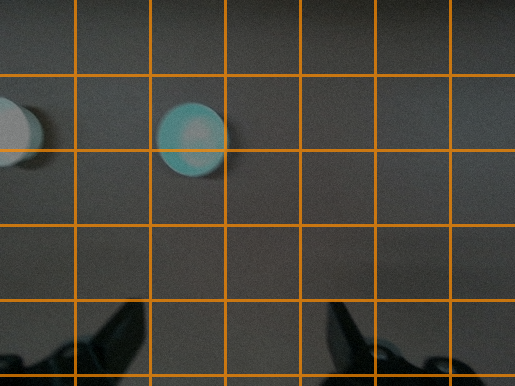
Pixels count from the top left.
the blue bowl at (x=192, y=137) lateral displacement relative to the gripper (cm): left: 10.5
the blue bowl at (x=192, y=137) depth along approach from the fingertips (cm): 40.9
